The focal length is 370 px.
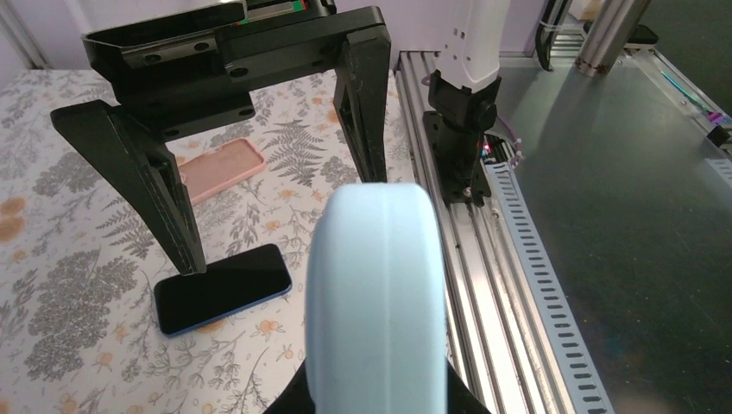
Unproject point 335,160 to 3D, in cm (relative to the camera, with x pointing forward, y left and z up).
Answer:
(57.9, 5.0, 7.0)

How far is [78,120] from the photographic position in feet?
0.451

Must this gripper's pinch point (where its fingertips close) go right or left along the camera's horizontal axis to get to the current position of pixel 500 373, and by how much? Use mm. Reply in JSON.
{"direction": "right", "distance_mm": 137}

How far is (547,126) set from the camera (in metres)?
0.651

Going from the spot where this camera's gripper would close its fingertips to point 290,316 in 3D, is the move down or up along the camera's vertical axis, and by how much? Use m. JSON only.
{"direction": "down", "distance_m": 0.089}

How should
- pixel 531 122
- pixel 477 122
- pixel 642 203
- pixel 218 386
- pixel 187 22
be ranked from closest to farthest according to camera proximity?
1. pixel 187 22
2. pixel 218 386
3. pixel 477 122
4. pixel 642 203
5. pixel 531 122

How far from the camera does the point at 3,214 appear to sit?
0.487m

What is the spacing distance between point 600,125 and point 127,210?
76.9 cm

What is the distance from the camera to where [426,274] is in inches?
2.47

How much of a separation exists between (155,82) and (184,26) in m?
0.030

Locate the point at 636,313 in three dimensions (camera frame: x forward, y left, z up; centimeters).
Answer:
(43.5, -31.6, -12.6)

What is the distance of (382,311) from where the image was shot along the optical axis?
0.061 meters

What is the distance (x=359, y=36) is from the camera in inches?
6.24

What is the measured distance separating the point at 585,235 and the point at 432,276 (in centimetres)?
52.7

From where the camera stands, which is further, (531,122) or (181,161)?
(531,122)

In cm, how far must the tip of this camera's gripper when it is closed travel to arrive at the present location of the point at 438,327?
3.8

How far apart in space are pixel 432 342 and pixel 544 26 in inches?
33.71

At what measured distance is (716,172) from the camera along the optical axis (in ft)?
1.950

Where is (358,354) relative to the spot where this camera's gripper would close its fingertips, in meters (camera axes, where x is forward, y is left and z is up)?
(-0.036, 0.003, 0.011)

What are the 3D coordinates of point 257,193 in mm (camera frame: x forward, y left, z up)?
(530, 156, 18)

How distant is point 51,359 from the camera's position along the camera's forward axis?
0.379 m

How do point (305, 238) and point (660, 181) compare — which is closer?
point (305, 238)

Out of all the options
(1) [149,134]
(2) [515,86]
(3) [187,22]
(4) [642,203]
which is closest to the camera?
(3) [187,22]

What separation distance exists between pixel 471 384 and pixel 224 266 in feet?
1.006

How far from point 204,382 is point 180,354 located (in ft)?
0.137

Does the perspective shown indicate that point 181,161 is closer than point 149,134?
No

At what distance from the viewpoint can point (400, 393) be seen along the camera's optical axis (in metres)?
0.058
